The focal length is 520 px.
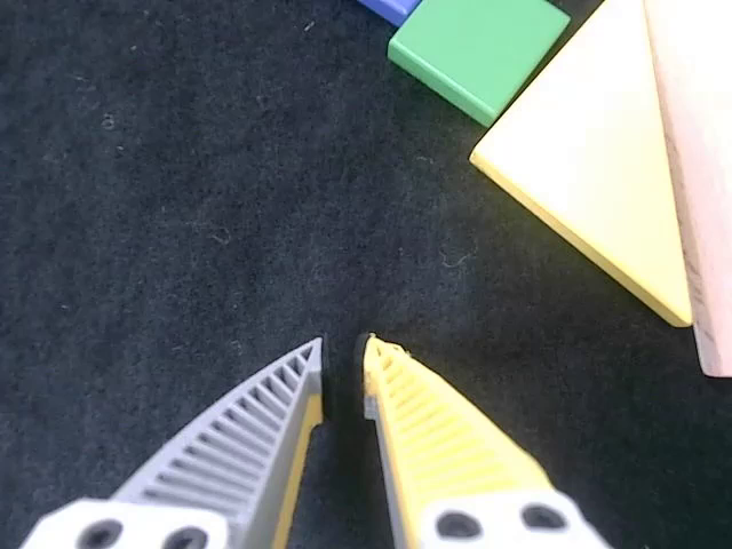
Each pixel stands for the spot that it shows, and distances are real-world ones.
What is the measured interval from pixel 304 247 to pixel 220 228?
2.4 centimetres

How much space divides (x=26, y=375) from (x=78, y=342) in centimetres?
1.7

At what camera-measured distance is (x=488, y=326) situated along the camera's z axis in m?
0.138

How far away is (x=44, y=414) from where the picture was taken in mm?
143

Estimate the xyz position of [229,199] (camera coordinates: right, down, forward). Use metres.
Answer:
(-0.035, -0.019, 0.146)

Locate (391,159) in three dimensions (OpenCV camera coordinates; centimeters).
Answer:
(1.1, -3.0, 14.5)

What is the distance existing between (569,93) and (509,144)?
0.021 m

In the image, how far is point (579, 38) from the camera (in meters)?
0.139

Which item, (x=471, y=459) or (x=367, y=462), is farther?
(x=367, y=462)

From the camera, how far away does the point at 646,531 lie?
129mm

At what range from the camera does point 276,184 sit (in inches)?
5.75

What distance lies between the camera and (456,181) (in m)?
0.144

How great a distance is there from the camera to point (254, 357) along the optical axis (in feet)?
0.460

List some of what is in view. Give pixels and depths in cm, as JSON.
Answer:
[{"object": "yellow triangle", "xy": [596, 159], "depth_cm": 13.3}]

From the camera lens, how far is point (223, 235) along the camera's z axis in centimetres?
14.5

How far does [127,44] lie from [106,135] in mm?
28

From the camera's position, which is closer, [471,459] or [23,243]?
[471,459]

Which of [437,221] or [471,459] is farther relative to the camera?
[437,221]
